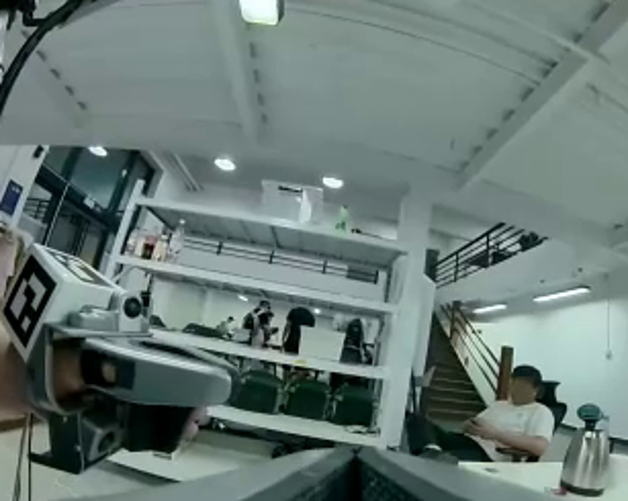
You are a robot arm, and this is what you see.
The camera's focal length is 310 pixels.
Point to the kettle.
Answer:
x=586, y=450
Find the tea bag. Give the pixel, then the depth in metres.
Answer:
I'd need a view that shows the tea bag, and this one doesn't.
What's the distance to the surface at x=606, y=168 from the camera position? In metres, please. Answer in a sentence.
Answer:
The camera sees the surface at x=606, y=168 at a depth of 1.92 m.
Where along the depth axis is the surface at x=573, y=454, counting from the camera? In metres, please. Answer in a sentence.
Answer:
Seen from the camera, the surface at x=573, y=454 lies at a depth of 0.62 m.
